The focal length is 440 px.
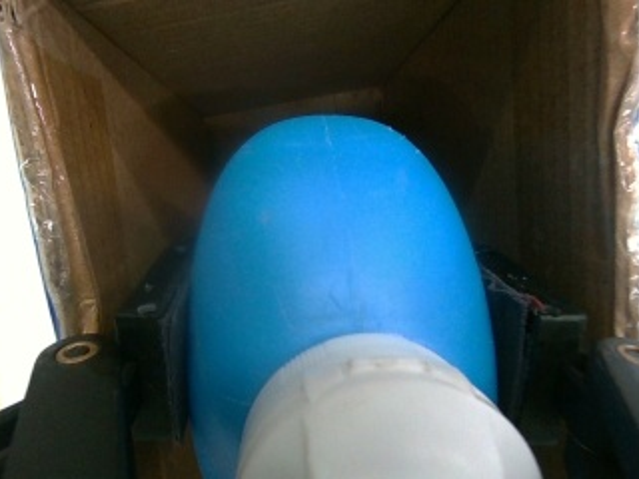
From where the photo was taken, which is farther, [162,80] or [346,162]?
[162,80]

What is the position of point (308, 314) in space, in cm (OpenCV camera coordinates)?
(-0.2, 1.2, 7.0)

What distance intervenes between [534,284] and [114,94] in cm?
9.8

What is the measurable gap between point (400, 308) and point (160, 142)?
0.313ft

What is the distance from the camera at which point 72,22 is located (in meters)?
0.08

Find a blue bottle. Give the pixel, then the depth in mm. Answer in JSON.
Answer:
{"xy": [342, 260], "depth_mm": 72}

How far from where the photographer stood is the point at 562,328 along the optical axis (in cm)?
7.2

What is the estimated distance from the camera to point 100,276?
0.219 ft

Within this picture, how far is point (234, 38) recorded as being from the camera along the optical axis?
115 mm

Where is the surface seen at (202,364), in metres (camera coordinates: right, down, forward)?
(-0.021, 0.022, 0.075)

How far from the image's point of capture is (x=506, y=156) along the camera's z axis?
0.355 ft

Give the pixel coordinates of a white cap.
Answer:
[382, 410]

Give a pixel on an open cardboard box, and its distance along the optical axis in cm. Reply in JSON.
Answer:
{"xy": [552, 180], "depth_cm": 9.2}

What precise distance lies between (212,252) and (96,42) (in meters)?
0.06

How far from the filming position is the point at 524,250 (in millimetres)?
88

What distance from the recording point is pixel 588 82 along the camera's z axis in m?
0.08

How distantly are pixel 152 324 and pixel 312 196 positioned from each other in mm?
34

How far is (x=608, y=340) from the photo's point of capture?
0.226 feet

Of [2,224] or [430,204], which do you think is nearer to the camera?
[430,204]

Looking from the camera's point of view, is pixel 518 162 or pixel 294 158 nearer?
pixel 294 158
